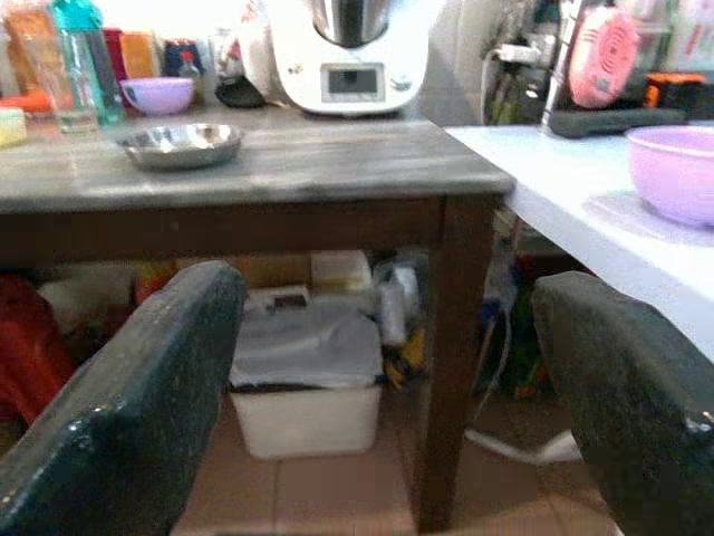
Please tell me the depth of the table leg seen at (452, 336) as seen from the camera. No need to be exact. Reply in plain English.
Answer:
In camera coordinates, the table leg seen at (452, 336) has a depth of 63 cm.
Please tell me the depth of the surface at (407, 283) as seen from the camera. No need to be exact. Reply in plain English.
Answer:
In camera coordinates, the surface at (407, 283) has a depth of 113 cm.
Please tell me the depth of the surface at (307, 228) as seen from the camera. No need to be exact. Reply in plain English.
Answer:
In camera coordinates, the surface at (307, 228) has a depth of 53 cm.
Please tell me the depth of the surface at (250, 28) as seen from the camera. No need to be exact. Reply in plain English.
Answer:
In camera coordinates, the surface at (250, 28) has a depth of 97 cm.
